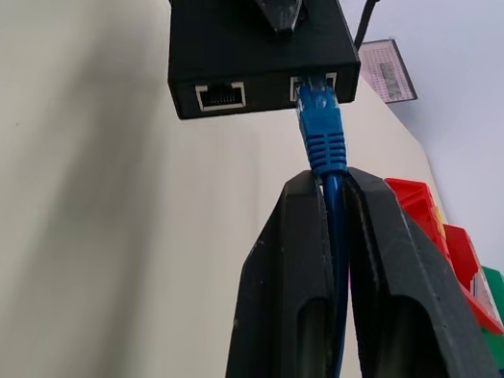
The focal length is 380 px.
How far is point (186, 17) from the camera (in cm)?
11.9
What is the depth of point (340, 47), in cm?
11.4
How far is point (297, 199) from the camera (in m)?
0.077
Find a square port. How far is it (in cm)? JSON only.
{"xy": [217, 96], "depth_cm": 11.4}
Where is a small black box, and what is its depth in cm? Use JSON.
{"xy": [231, 65], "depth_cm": 10.7}
